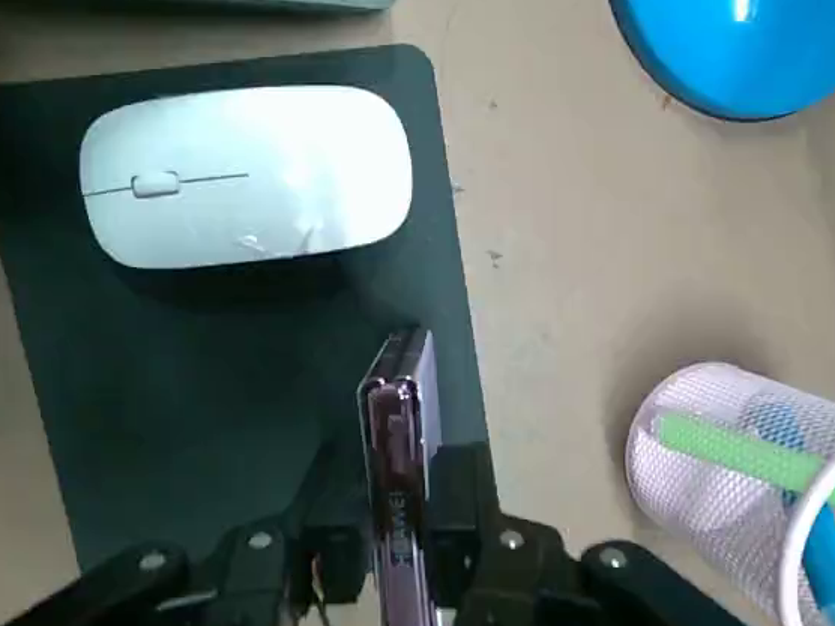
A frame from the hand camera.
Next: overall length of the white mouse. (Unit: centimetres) around 11 centimeters
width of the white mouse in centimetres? around 6 centimeters
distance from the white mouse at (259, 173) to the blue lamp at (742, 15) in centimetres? around 21 centimeters
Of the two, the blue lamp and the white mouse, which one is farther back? the blue lamp
